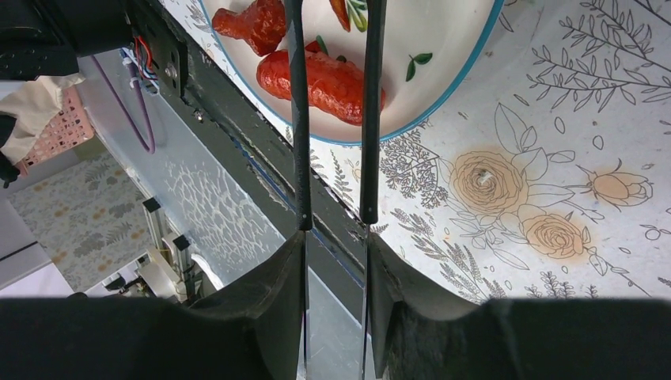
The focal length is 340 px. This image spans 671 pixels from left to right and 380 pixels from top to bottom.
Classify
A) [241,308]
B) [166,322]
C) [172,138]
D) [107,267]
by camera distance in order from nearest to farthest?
[166,322]
[241,308]
[172,138]
[107,267]

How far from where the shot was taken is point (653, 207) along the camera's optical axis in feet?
0.445

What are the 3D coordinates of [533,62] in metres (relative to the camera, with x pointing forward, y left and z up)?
(0.138, -0.079, 0.054)

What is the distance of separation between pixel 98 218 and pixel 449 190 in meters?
2.275

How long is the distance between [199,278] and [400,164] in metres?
0.799

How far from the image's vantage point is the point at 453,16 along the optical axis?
5.53 inches

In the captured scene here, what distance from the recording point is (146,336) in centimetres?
3.2

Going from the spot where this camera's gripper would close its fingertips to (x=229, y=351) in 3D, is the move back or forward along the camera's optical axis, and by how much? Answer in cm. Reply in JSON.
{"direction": "back", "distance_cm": 9.7}

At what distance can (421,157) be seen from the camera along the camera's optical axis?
0.201 meters

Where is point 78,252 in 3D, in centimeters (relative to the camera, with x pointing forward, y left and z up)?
(184.5, 141.7, -31.6)

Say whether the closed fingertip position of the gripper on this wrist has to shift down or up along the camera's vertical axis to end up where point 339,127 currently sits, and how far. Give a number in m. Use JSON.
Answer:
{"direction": "up", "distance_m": 0.058}

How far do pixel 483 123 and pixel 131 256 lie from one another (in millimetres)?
2173

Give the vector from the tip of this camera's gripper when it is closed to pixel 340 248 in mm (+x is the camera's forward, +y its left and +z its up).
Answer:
(165, -3, -31)

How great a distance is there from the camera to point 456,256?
8.74 inches

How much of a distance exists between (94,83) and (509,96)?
682mm

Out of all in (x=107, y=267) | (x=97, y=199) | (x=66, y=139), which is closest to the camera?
(x=66, y=139)

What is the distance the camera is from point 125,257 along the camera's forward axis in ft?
6.228

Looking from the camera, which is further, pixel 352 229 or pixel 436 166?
pixel 352 229

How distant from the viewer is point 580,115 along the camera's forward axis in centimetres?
13.7

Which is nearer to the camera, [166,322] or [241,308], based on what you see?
[166,322]

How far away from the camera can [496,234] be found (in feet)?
0.633

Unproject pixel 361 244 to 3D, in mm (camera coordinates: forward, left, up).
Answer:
(289, -19, -42)

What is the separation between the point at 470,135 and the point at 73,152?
2515 mm

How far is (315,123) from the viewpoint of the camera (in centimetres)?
21.7

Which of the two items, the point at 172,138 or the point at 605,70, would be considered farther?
the point at 172,138

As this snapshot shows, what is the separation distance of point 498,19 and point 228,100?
0.244 metres

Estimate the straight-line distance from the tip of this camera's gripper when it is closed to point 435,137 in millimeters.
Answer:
82
